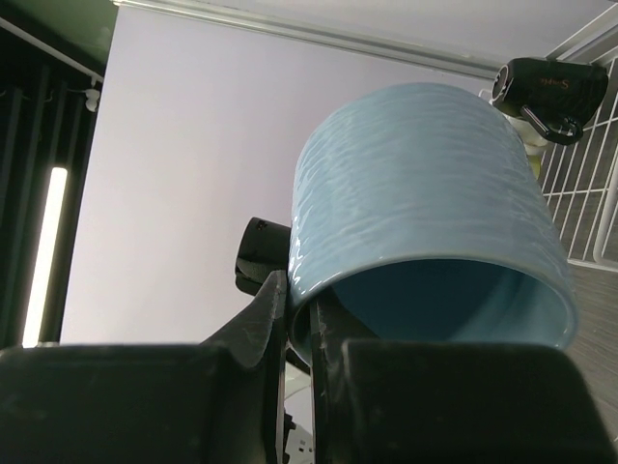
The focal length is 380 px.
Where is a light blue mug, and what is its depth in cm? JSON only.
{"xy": [421, 219], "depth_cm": 9.9}
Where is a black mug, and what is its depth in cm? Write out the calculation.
Position in the image: (556, 96)
Edge pixels: (502, 67), (594, 113)
Size in the image = √((594 − 502)² + (113 − 67)²) = 103 px
True size ≈ 12.6 cm
Distance from the camera = focal length × true size / size in the image = 380 × 12.6 / 103 = 46.5 cm
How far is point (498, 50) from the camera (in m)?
0.72
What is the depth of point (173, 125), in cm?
86.4
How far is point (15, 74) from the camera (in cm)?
193.4
